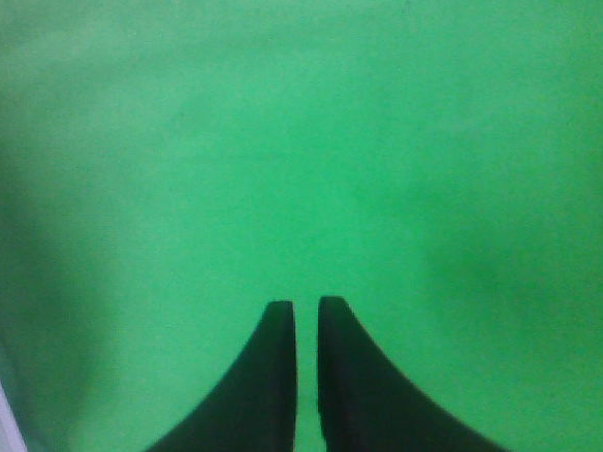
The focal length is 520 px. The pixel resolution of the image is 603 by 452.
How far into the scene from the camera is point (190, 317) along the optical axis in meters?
0.231

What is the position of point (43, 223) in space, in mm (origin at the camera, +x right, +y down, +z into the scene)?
(-133, -1, 267)

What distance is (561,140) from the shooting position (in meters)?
0.178

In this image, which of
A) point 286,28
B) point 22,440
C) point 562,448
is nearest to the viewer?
point 562,448

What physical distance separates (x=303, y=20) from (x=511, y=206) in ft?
0.372

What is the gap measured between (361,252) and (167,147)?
0.105 m

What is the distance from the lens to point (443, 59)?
193 mm

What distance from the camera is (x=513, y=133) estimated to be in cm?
18.4

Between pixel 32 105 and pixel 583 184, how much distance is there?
0.867ft

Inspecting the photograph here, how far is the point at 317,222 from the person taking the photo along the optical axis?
209 mm

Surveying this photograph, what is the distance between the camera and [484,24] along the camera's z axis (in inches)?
7.42

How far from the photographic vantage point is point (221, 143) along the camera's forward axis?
0.748 ft

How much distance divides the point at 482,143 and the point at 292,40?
90 mm

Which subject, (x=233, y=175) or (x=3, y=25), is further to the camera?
(x=3, y=25)

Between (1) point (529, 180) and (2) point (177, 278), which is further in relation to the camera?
(2) point (177, 278)

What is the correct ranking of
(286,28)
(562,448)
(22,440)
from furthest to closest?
1. (22,440)
2. (286,28)
3. (562,448)

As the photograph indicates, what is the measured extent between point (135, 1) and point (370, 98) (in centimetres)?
13.3

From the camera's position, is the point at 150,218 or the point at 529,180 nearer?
the point at 529,180

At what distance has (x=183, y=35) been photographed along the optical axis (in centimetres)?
23.8

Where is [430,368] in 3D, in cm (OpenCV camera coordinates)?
(4.7, 5.2, 19.2)

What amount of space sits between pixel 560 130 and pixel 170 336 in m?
0.178

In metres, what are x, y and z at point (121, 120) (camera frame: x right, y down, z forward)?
(-0.088, -0.052, 0.251)

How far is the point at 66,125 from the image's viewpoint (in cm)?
26.5
